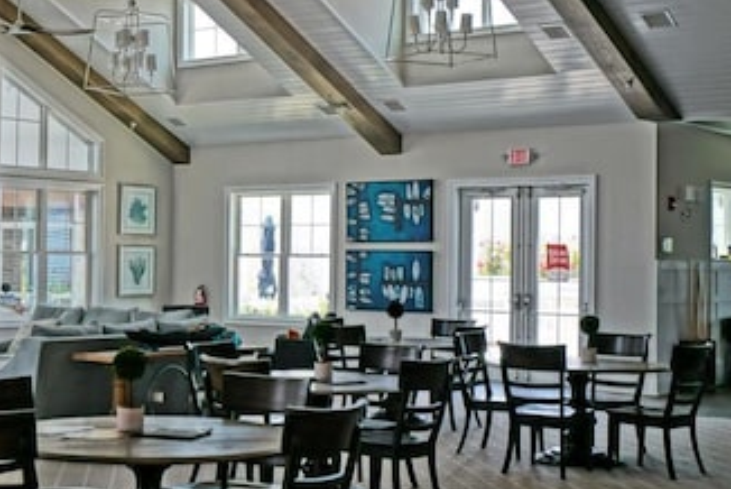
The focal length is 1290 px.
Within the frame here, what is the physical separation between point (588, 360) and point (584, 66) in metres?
4.12

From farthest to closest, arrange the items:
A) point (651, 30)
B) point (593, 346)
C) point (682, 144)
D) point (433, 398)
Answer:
point (682, 144)
point (651, 30)
point (593, 346)
point (433, 398)

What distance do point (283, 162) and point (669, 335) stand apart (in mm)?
4792

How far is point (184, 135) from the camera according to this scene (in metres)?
15.4

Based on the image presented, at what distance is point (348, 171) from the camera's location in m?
14.5

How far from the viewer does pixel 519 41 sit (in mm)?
12236

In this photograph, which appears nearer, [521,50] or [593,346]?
[593,346]

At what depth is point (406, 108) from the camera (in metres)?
13.4

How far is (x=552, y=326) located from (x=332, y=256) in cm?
271

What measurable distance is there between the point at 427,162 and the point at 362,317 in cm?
185

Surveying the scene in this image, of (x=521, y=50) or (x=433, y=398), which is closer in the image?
(x=433, y=398)

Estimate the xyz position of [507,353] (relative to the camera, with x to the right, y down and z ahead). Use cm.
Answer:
(88, 68, 815)

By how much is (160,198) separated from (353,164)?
270cm

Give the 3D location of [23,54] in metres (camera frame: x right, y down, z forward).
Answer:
(-3.77, -2.10, 13.90)

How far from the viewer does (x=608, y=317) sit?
41.9 ft

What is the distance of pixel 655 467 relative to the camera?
8447 millimetres

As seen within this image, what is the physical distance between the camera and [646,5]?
10577mm

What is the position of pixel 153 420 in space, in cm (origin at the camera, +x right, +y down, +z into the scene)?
(-86, 72, 519)

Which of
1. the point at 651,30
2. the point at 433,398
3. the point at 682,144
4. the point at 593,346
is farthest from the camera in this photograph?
the point at 682,144

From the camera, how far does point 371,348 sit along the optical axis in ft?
26.4

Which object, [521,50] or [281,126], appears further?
[281,126]

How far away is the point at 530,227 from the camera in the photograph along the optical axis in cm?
1325

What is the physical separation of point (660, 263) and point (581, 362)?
14.7 feet
